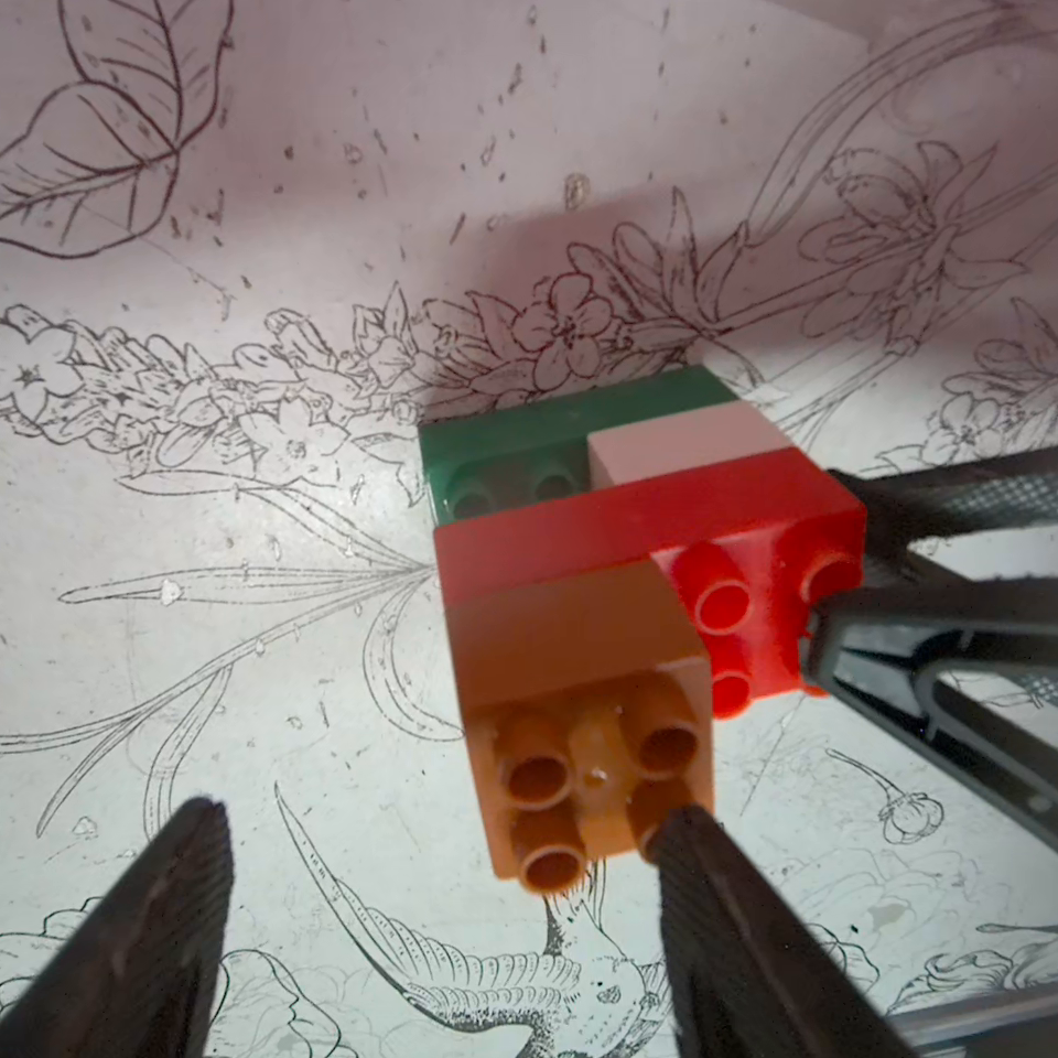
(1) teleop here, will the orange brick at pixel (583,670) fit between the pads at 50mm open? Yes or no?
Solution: Yes
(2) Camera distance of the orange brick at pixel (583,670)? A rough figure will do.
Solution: 9cm
